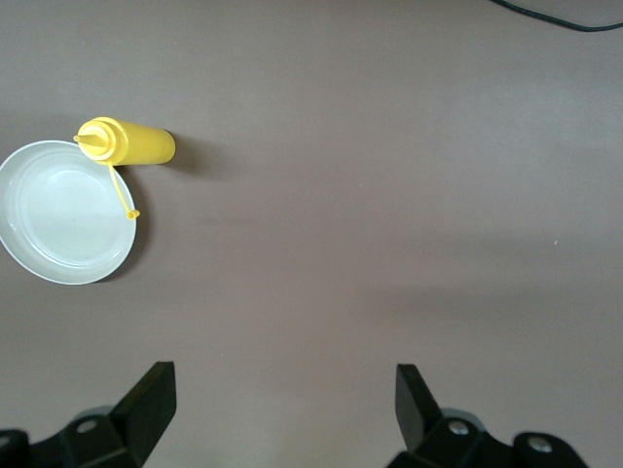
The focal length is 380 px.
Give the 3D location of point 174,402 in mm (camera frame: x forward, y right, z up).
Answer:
(151, -56, -67)

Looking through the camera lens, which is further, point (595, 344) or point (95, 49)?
point (595, 344)

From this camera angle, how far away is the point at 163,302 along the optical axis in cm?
55.8

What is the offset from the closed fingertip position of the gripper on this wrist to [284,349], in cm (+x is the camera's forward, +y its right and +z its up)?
(40.7, -3.4, -11.3)

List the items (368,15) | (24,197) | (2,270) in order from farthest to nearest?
(2,270)
(24,197)
(368,15)

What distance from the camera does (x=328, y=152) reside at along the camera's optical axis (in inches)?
20.00

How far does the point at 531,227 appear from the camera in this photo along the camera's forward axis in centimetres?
52.5

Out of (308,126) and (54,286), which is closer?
(308,126)

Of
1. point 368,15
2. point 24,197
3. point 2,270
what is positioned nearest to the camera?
point 368,15

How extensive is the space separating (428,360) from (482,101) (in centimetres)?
37.6

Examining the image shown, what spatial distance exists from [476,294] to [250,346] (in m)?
0.344

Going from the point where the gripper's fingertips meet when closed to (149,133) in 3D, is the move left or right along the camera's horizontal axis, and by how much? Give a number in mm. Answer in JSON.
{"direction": "left", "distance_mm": 180}

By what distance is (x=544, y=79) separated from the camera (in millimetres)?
485

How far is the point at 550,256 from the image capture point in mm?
533

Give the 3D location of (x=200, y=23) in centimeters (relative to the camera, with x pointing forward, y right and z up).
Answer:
(47.8, -14.6, 27.1)

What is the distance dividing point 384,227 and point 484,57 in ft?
0.835

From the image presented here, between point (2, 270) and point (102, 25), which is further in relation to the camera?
point (2, 270)

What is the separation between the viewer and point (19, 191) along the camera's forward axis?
1.684 ft

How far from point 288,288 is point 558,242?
389mm

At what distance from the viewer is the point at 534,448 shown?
94mm

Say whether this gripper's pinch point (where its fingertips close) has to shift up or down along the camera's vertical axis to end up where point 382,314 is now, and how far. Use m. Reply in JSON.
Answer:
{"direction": "down", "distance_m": 0.056}

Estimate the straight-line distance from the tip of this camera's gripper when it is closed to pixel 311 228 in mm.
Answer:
373

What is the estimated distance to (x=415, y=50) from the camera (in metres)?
0.481

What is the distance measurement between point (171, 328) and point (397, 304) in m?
0.339

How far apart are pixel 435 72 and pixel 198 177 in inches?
13.58

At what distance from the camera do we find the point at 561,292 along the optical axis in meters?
0.544

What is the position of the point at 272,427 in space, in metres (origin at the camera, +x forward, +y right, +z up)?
(0.600, -0.067, -0.307)
